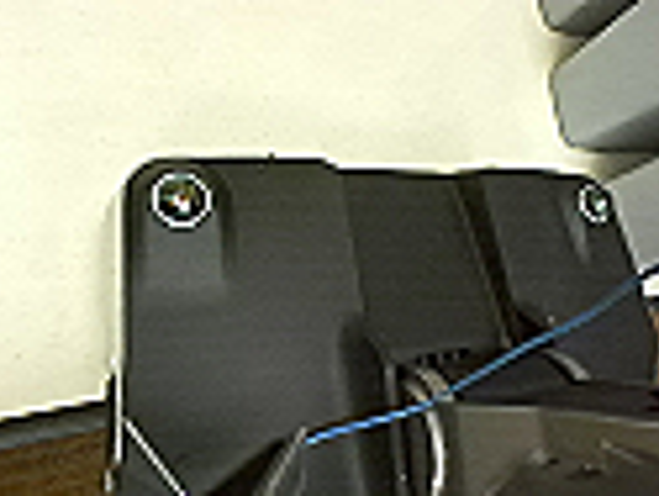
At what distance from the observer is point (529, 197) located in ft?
2.008

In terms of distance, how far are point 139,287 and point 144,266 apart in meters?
0.020

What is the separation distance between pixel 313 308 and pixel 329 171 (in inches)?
6.17

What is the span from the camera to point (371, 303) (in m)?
0.526

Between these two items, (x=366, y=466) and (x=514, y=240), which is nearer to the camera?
(x=366, y=466)

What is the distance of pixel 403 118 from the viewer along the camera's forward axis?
0.931 m

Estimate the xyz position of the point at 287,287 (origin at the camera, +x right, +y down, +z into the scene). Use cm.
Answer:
(-4.1, 3.9, 47.9)

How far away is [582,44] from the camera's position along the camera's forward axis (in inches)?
45.00

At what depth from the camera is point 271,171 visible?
20.31 inches

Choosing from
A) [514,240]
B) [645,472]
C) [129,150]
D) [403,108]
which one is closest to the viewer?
[645,472]

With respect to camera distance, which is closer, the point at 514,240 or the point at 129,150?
the point at 514,240

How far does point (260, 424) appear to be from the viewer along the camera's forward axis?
430 mm

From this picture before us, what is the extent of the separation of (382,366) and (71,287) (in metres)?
0.485

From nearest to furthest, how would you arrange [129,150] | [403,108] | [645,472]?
[645,472], [129,150], [403,108]

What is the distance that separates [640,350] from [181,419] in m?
0.561

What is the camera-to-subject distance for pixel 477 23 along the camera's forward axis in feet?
3.400

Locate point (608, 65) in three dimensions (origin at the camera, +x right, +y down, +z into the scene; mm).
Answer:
(571, -373, 935)

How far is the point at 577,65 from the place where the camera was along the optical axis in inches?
39.48

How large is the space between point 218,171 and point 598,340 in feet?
1.623

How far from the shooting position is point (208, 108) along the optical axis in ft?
2.674

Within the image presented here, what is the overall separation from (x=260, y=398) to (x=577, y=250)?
0.446 m

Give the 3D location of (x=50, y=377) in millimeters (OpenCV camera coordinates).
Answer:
(-366, 171, 664)

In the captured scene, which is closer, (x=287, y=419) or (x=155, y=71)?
(x=287, y=419)
